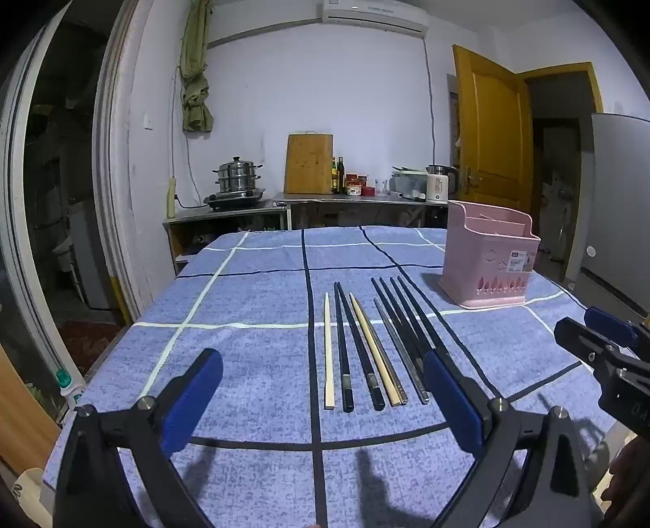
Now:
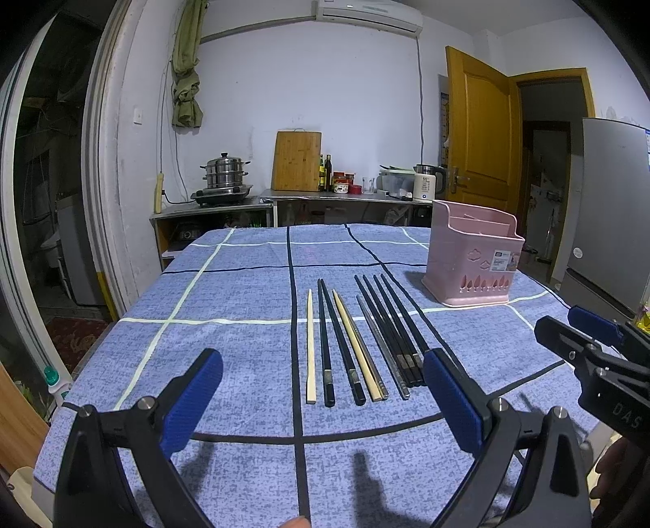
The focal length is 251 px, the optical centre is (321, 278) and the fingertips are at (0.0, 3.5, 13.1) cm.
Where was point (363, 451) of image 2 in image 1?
[382, 458]
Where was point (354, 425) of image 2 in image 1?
[373, 431]
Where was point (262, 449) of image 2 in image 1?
[279, 456]
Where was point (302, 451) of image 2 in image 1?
[319, 458]
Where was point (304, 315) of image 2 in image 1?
[321, 319]
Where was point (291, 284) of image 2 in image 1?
[307, 288]
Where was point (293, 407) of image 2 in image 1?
[311, 414]
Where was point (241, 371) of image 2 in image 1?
[258, 377]
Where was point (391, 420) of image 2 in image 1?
[410, 426]
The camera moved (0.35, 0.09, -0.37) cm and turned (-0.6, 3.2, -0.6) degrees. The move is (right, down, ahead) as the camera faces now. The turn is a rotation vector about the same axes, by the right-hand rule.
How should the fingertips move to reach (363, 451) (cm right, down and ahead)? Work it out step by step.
In image 1: (382, 458)
Lens distortion: too large to triangulate
Depth ≈ 14.4 cm
Right of the camera ≈ 3.0 cm
Down from the camera ≈ 12.2 cm
Offset = (right, down, depth) - fingertips = (3.0, 12.2, 14.4) - (0.0, 3.5, 13.1) = (3.0, 8.7, 1.3) cm
Would closing now pinch that exact spot? no
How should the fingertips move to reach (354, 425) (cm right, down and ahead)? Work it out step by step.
In image 1: (373, 431)
Lens distortion: too large to triangulate
Depth ≈ 16.6 cm
Right of the camera ≈ 2.5 cm
Down from the camera ≈ 11.2 cm
Offset = (right, down, depth) - fingertips = (2.5, 11.2, 16.6) - (0.0, 3.5, 13.1) = (2.5, 7.7, 3.5) cm
Would closing now pinch that exact spot? no
